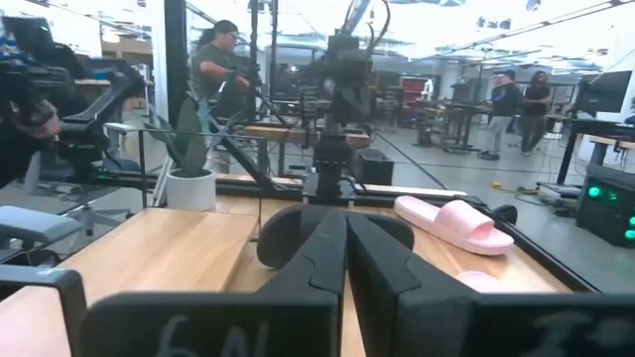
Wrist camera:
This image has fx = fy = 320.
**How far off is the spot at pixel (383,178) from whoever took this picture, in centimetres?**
About 282.1 cm.

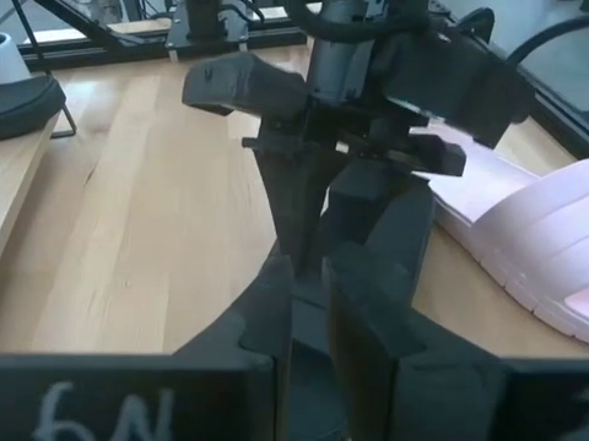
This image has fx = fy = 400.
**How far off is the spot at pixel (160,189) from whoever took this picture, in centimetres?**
About 38.5 cm.

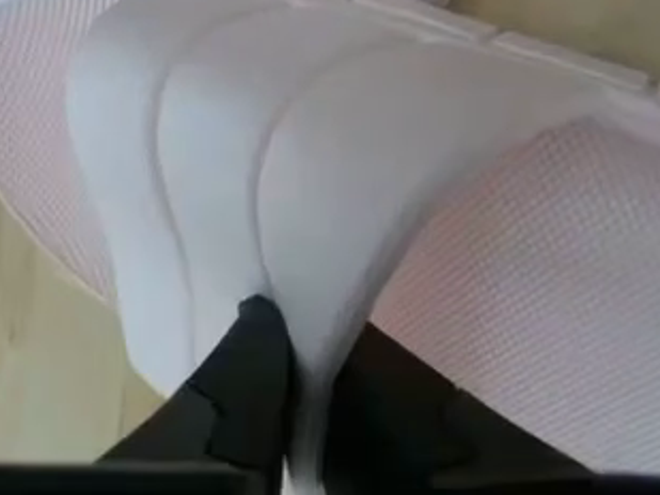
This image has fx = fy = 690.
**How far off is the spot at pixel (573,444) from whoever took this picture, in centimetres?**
About 14.4 cm.

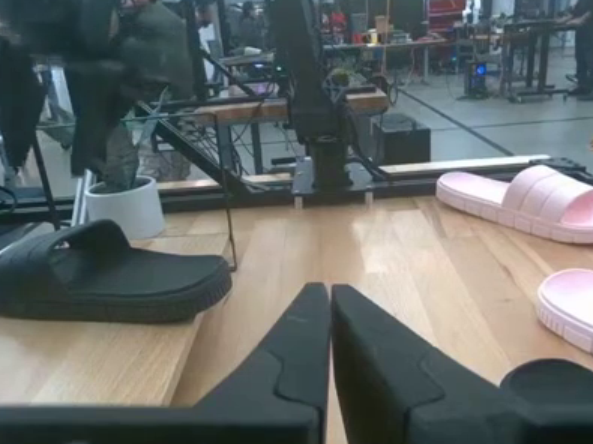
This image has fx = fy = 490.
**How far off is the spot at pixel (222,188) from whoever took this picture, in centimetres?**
About 78.0 cm.

